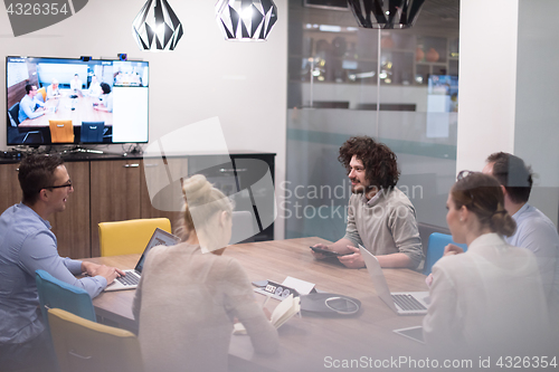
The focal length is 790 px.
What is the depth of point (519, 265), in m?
2.186
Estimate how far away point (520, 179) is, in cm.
218.6
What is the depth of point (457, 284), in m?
2.135
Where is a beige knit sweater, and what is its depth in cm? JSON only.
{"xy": [195, 310], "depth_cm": 242.6}
